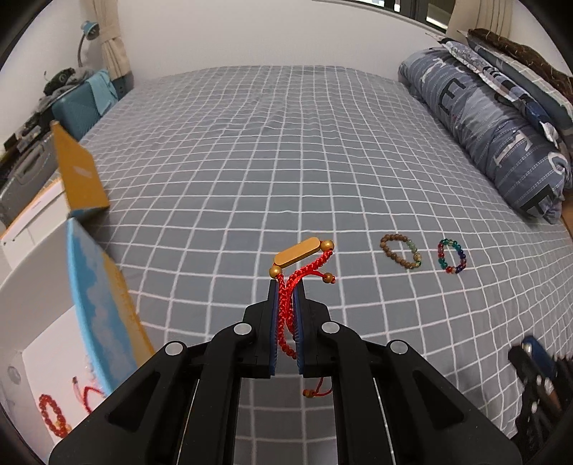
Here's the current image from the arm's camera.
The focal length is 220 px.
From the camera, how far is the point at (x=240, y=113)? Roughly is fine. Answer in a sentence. From where the picture was taken, the point at (x=240, y=113) is about 57 centimetres away.
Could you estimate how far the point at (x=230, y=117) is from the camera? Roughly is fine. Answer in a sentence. In camera coordinates, the point at (x=230, y=117) has a depth of 55 centimetres.
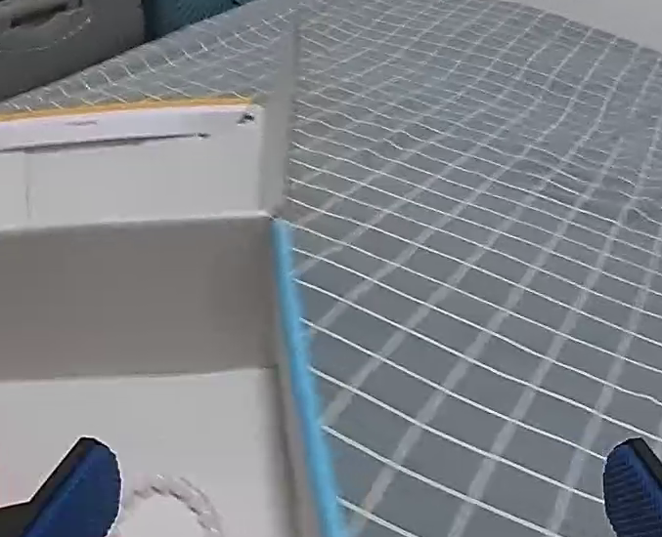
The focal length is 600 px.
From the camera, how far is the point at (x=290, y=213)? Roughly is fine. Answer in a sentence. From where the picture was taken, the point at (x=290, y=213) is about 56 centimetres away.
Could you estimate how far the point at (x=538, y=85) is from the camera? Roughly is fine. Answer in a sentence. In camera coordinates, the point at (x=538, y=85) has a depth of 89 centimetres.
